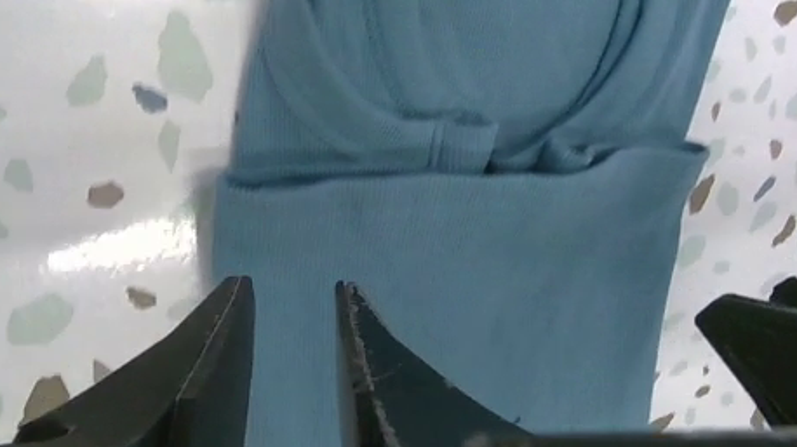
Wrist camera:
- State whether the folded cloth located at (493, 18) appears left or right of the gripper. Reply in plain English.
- Should be right.
